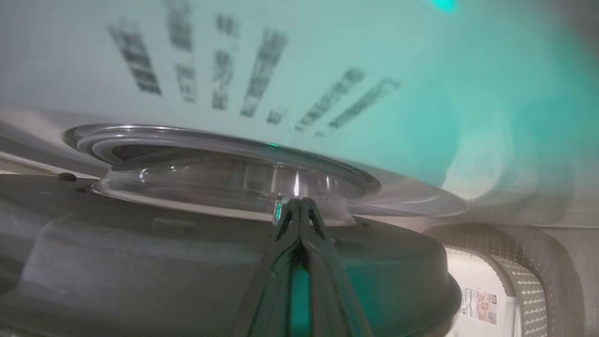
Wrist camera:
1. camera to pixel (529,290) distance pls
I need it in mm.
302 millimetres
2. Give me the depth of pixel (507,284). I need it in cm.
27.9 centimetres
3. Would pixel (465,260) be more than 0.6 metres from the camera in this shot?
No
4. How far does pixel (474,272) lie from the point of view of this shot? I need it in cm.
31.2 centimetres
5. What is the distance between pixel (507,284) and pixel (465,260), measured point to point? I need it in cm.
5.3 centimetres
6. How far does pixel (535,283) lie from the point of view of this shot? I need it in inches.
12.8 inches
